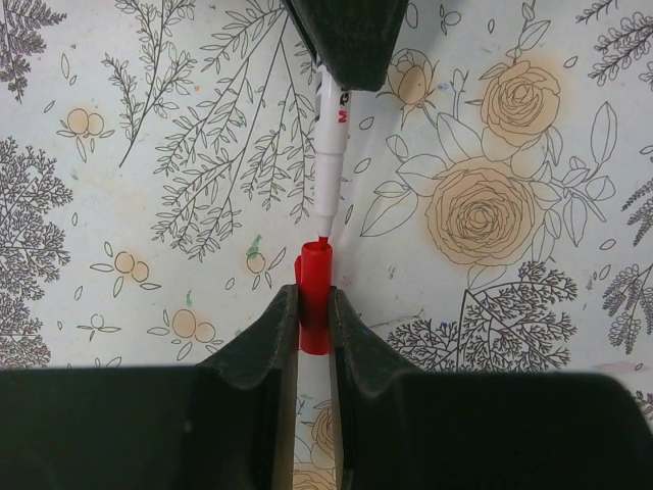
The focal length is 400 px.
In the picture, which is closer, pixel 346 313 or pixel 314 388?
pixel 346 313

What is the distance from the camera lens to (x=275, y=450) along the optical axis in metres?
0.07

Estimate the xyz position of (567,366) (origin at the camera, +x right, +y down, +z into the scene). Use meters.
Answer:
(0.096, 0.046, 0.153)

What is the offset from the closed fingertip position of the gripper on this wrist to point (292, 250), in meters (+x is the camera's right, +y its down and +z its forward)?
(-0.009, -0.017, 0.011)

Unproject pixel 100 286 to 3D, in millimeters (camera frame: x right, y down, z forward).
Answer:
(-96, 17, 175)

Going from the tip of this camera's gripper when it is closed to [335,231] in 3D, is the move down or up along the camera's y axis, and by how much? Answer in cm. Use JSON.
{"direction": "up", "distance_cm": 2.5}

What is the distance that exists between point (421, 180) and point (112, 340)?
15.0cm

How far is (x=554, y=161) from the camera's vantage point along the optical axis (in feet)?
0.46

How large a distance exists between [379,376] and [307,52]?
0.399 feet

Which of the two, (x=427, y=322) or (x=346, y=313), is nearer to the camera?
(x=346, y=313)

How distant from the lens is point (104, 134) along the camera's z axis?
163 mm

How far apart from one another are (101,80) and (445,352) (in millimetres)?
175

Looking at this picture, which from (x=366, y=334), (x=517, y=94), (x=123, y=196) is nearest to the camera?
(x=366, y=334)

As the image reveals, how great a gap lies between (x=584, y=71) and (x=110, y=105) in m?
0.18

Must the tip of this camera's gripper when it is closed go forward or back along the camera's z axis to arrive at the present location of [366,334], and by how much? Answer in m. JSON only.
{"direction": "back", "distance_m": 0.052}

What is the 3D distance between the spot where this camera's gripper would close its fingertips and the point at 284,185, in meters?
0.04

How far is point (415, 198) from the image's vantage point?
0.15 m

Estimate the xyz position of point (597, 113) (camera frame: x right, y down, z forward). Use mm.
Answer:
(97, -47, 137)

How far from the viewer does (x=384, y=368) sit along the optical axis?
0.08 meters

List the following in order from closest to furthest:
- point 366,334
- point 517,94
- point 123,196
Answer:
point 366,334 → point 517,94 → point 123,196

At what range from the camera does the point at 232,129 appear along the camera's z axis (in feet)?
0.51

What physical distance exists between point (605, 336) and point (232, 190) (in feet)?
0.50

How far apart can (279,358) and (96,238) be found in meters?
0.13

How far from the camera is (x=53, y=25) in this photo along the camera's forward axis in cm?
15.8

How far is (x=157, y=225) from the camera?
0.17 m

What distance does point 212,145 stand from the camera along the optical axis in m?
0.16

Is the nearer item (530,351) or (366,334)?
(366,334)
